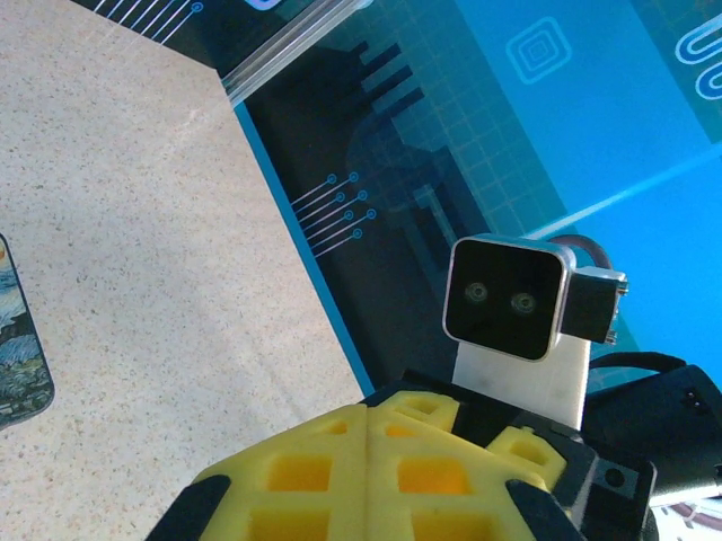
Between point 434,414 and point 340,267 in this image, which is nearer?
point 434,414

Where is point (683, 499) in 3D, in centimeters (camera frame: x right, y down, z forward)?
(14.2, 10.1, 19.1)

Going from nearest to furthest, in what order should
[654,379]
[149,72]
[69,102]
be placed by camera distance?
1. [654,379]
2. [69,102]
3. [149,72]

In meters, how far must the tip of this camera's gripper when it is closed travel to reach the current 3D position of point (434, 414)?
0.054

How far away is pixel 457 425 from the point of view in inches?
5.87

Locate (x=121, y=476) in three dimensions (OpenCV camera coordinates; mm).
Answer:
(-195, 168, 354)

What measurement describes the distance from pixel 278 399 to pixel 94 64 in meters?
0.474

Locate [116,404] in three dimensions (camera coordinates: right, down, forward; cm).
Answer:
(-21.2, 11.6, 37.7)

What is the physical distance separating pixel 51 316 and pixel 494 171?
0.597 meters

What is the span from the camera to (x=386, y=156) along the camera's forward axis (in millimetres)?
751

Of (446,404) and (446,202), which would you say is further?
(446,202)

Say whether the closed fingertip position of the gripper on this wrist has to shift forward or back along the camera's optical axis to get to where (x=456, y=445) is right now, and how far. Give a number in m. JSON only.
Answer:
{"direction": "back", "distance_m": 0.021}

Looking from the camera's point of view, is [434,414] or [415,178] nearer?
[434,414]

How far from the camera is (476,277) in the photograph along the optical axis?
0.543 ft

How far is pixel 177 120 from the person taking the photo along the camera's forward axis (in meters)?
0.632

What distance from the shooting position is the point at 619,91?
1.990 feet

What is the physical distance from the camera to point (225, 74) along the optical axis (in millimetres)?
818

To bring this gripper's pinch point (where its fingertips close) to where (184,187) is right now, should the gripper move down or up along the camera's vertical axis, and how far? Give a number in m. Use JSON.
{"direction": "up", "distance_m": 0.143}

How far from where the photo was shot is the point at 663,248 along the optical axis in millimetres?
599

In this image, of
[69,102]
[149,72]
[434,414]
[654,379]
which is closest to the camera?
[434,414]

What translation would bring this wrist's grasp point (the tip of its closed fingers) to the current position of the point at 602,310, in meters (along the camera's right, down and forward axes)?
(0.082, -0.020, 0.057)

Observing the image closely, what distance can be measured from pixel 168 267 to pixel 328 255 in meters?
0.352

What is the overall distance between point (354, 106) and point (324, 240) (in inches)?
9.57

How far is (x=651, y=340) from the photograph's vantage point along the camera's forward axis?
0.613 metres

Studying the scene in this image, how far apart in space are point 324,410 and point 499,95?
0.540 metres

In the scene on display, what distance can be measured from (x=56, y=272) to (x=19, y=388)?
15.9 centimetres

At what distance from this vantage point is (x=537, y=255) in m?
0.154
